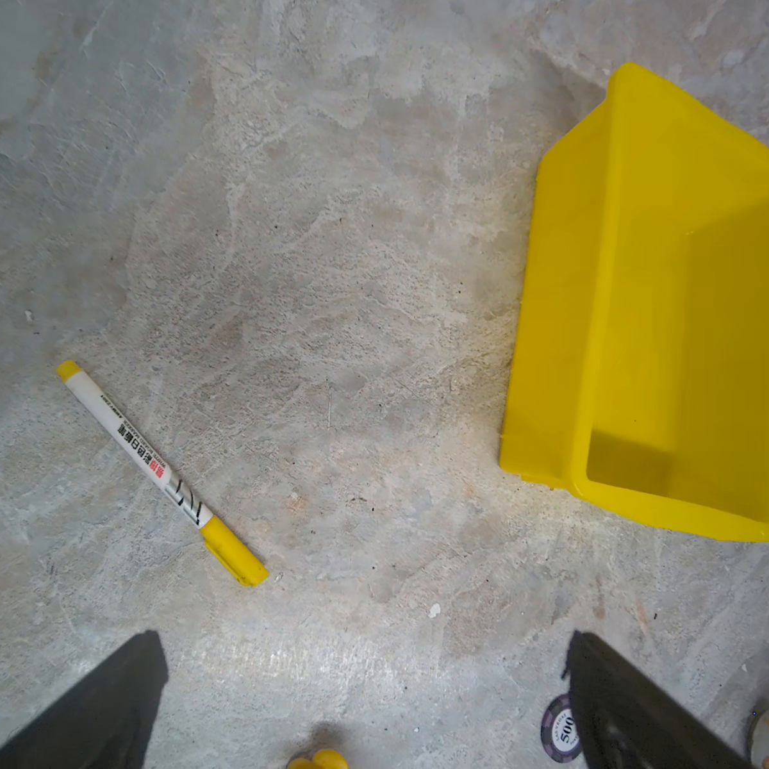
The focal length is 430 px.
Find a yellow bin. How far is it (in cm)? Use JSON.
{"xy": [652, 382], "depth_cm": 34.0}
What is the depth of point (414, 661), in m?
0.263
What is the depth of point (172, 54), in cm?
23.6
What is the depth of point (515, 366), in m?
0.295
